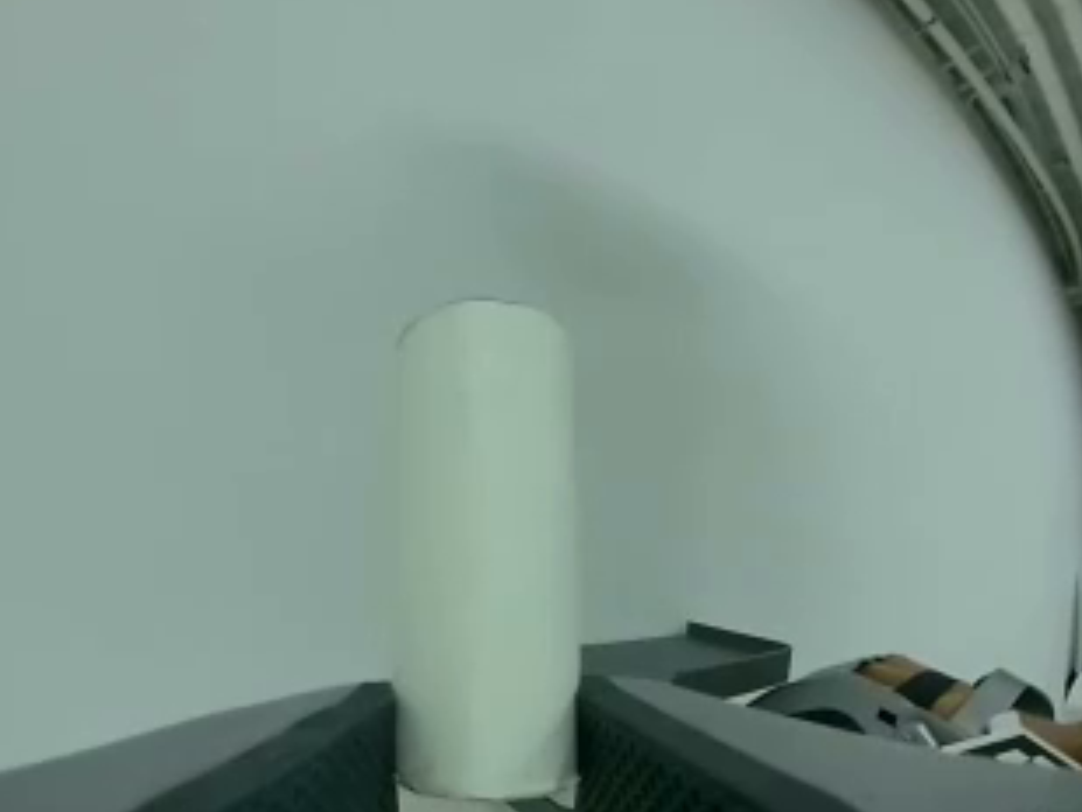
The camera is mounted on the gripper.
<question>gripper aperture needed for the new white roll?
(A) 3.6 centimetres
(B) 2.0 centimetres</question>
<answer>A</answer>
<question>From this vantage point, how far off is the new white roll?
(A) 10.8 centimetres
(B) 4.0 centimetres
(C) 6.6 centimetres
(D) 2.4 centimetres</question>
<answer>A</answer>
